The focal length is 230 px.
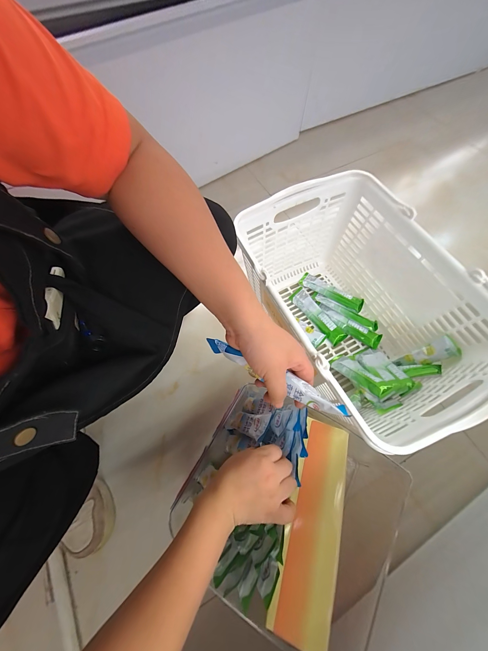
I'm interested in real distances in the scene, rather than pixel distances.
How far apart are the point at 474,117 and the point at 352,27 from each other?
0.53 metres

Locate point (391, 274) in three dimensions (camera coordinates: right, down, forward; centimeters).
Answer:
(30.6, -10.6, 48.8)

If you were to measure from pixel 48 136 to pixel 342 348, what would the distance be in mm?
565

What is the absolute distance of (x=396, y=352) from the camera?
55.2 centimetres

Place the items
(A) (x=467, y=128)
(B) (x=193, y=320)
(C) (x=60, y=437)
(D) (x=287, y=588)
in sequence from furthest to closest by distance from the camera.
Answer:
(A) (x=467, y=128), (B) (x=193, y=320), (D) (x=287, y=588), (C) (x=60, y=437)

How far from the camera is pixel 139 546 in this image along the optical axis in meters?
0.43

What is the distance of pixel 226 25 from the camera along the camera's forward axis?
1.605ft

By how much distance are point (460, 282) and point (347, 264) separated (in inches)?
9.13

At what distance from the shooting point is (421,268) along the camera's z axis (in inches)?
16.73

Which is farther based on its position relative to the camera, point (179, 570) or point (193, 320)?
point (193, 320)

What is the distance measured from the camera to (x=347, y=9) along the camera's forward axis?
2.112 feet

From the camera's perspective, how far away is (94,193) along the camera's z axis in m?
0.22

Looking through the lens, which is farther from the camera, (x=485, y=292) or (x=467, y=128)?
(x=467, y=128)

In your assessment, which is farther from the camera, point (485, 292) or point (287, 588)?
point (485, 292)

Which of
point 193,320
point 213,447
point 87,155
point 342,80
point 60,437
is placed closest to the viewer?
point 87,155

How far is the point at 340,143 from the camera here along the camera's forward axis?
825 millimetres

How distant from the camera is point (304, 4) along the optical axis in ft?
1.84

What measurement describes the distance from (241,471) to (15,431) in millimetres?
229

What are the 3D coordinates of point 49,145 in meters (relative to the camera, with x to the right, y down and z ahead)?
(-0.139, -0.128, 0.168)

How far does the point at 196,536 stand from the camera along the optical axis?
246 mm

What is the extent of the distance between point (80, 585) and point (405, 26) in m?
1.68

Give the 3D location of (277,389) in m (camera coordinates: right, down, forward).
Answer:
(0.034, 0.064, 0.236)

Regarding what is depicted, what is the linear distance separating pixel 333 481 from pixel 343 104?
1.43 metres
